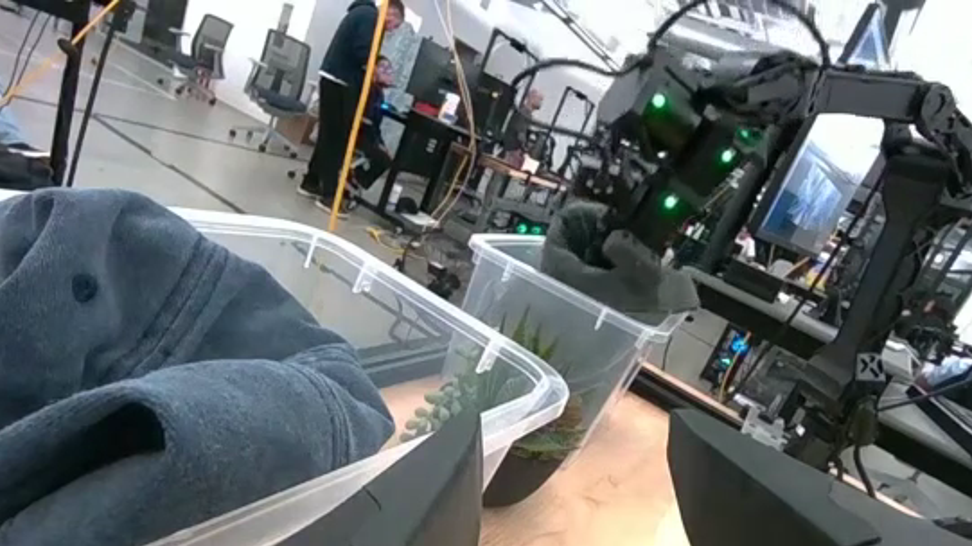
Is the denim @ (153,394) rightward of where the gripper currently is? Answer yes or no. no
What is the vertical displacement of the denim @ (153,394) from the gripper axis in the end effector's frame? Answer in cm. Looks like 0.7 cm up.
